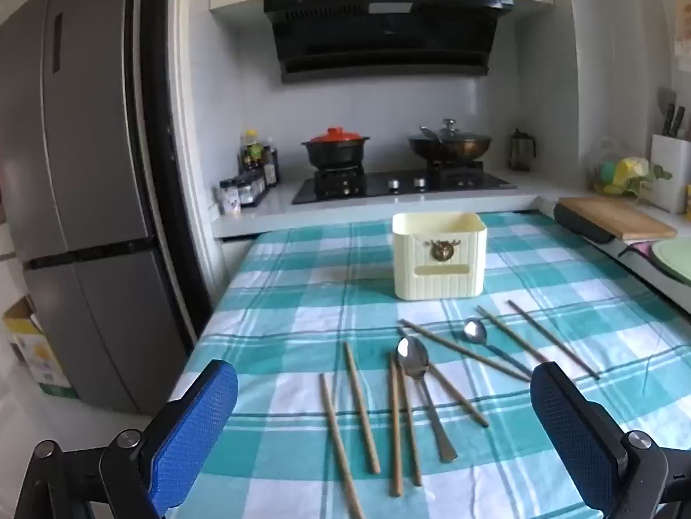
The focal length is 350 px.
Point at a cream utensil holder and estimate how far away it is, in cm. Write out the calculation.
Location: (439, 250)
Opposite edges: (394, 257), (485, 254)
Size in the image = sqrt((485 - 394)^2 + (257 - 254)^2) = 91 px
True size ≈ 15.5 cm
Depth = focal length * true size / size in the image = 350 * 15.5 / 91 = 59.6 cm
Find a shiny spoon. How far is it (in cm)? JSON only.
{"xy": [411, 350], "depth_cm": 46.4}
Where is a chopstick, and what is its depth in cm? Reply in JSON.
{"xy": [354, 507], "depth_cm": 26.7}
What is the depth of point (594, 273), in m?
0.66
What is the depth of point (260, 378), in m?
0.45
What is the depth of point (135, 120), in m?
0.75
